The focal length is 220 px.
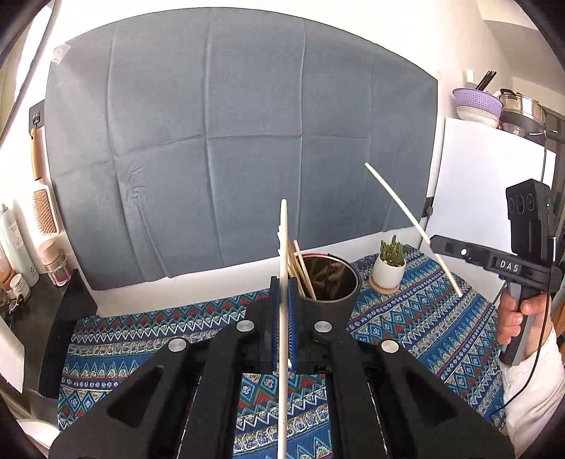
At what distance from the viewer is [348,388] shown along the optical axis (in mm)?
48

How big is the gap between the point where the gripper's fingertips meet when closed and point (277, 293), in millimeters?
25

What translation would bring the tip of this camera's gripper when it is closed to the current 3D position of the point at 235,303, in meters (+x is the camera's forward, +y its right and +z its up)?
(0.301, -0.098, -0.119)

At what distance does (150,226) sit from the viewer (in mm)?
409

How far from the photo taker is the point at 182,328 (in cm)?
35.7

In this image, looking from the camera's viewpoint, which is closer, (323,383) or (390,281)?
(323,383)

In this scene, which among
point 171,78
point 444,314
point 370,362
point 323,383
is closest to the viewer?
point 370,362

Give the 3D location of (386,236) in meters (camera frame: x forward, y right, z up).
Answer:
(0.737, 0.388, -0.023)

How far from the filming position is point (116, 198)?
353mm

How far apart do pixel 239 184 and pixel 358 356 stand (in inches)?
16.80

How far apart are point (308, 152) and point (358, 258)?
1.174 feet

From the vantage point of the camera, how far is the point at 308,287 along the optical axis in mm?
299

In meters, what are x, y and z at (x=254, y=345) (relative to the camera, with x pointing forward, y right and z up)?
(0.074, -0.010, -0.044)

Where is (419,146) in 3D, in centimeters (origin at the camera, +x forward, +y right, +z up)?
(61.9, 48.9, 29.5)

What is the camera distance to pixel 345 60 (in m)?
0.397

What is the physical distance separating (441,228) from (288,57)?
0.871 meters

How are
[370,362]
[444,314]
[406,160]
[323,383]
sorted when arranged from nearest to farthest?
[370,362] < [323,383] < [444,314] < [406,160]

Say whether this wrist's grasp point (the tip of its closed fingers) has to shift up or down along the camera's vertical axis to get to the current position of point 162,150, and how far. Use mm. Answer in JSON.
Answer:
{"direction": "up", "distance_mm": 188}

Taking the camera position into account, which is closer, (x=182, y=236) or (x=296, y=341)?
(x=296, y=341)

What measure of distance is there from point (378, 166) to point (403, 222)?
0.981 feet

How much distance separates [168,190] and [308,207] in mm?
334

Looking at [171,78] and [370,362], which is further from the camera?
[171,78]

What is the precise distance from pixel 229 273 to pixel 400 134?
0.655m

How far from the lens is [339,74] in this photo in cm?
41.3

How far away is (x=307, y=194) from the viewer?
52.5 cm

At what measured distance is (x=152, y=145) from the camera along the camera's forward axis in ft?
1.127

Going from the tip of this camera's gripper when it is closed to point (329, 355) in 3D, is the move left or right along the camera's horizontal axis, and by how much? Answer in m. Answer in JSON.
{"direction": "right", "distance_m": 0.017}
